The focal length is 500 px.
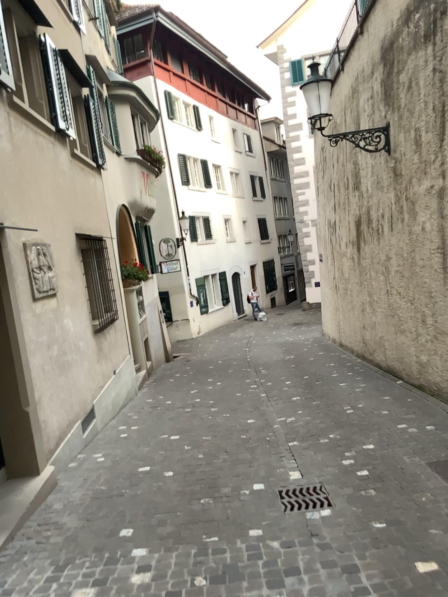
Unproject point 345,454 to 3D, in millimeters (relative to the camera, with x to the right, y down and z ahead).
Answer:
(1100, 1444, 4535)

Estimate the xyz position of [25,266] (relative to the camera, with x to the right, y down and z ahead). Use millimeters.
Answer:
(-1950, -303, 4859)

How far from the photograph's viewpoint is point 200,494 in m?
4.08

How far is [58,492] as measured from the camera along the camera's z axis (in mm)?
4512

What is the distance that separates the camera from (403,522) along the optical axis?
3174 millimetres

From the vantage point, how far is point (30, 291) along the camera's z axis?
4.93m

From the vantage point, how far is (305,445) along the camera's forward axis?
16.2ft

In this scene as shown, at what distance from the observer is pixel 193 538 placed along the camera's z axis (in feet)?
10.9

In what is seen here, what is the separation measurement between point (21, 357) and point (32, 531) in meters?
1.52

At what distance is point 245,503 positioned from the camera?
3.81 meters

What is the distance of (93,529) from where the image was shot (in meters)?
3.67

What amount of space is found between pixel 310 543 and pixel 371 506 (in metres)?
0.63

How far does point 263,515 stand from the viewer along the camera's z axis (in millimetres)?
3572

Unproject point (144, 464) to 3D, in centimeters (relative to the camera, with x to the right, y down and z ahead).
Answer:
(-80, 168, 497)
